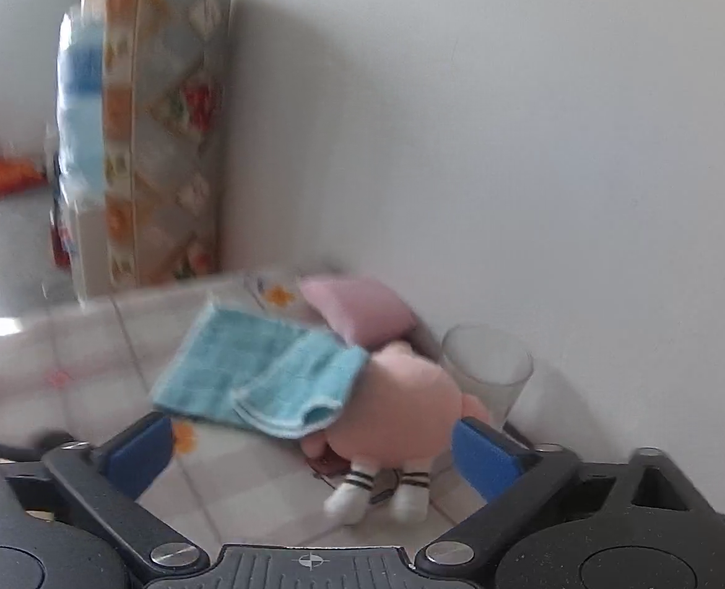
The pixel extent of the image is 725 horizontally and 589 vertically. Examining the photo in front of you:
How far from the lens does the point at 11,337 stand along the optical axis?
356 mm

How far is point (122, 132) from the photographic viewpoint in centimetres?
62.3

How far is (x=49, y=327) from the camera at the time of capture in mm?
379

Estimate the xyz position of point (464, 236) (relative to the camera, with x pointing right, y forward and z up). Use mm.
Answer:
(93, 412, 52)

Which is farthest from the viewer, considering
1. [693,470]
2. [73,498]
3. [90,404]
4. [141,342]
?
[141,342]

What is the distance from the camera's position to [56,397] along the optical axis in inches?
12.38

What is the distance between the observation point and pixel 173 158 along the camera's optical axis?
64.3 centimetres

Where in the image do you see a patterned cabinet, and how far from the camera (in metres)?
(163, 151), 0.628 metres

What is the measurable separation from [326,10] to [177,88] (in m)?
0.251

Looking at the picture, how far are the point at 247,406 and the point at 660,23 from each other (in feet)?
1.374

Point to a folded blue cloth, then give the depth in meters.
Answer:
(262, 374), 0.383 meters

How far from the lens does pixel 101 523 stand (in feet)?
0.203

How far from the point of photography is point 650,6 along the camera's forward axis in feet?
0.741

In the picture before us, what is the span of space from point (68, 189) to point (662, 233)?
102.5 centimetres

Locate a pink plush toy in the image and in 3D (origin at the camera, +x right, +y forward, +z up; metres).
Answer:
(405, 405), at (0.029, 0.299, -0.072)

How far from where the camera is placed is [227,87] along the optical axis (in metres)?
0.707

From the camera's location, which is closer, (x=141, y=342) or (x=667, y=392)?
(x=667, y=392)

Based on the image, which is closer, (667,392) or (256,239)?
(667,392)

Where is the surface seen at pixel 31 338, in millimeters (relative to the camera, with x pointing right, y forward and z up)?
(-314, 362, -40)

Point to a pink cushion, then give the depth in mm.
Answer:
[358,309], 459 mm

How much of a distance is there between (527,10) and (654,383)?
0.297 metres

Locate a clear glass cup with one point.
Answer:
[488,368]
